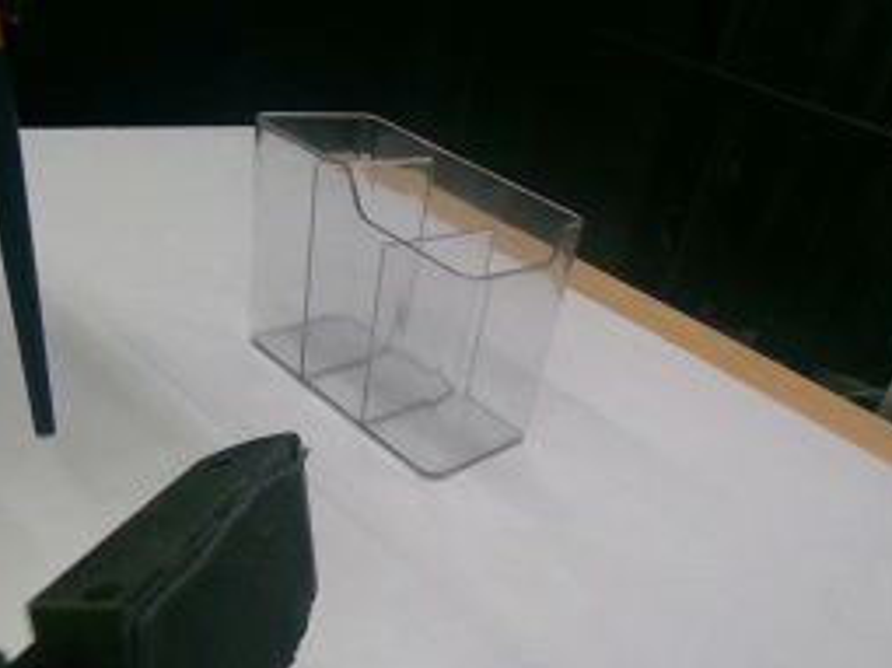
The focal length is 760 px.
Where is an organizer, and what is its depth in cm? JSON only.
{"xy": [411, 250], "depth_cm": 26.3}
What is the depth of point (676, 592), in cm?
27.8
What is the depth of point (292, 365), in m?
0.331
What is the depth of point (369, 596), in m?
0.241
